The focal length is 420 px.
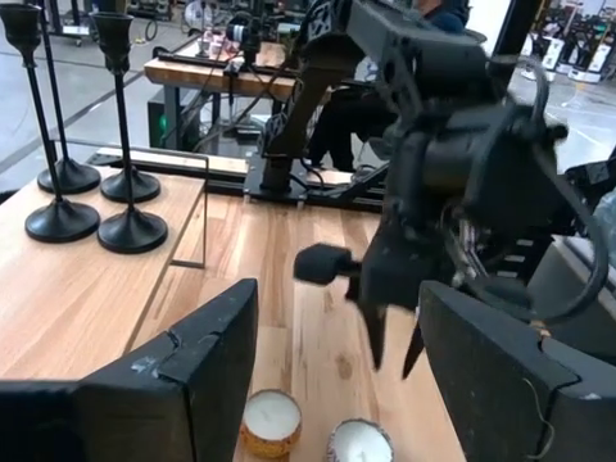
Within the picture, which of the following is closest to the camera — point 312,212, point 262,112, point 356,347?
point 356,347

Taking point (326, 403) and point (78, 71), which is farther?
point (78, 71)

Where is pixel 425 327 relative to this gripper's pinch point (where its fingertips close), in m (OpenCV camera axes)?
(0.020, 0.004, -0.008)

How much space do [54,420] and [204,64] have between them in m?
2.010

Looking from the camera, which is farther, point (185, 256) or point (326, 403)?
point (185, 256)

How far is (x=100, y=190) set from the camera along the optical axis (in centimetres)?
49.4

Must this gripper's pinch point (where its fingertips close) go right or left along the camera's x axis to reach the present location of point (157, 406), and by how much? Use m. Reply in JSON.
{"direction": "left", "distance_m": 0.027}

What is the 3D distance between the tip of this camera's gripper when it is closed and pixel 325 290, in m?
0.531

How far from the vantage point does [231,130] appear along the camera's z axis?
2.877m

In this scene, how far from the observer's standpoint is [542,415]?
60 mm

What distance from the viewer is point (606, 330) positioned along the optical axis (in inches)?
72.98

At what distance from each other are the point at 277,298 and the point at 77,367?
337mm

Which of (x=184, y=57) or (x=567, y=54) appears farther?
(x=567, y=54)

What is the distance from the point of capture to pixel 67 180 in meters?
0.482

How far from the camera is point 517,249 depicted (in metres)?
0.872

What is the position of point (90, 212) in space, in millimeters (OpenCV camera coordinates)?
(-230, -20, 434)

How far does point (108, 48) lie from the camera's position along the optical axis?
1.104ft

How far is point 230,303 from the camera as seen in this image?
8.9cm

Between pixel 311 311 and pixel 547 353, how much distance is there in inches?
20.99

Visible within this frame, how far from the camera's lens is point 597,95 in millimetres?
5070

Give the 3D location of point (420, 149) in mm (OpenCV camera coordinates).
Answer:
(80, -58, 297)

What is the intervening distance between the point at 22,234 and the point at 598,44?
6.400 meters

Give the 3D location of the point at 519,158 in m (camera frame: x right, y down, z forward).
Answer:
(0.129, -0.044, 0.254)

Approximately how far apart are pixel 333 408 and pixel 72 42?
631.7 centimetres

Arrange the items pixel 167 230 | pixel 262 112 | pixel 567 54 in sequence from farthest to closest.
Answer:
pixel 567 54 → pixel 262 112 → pixel 167 230

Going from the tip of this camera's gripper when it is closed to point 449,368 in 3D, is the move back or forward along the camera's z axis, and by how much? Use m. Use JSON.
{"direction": "back", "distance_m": 0.020}

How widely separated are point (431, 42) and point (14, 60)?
5544 millimetres
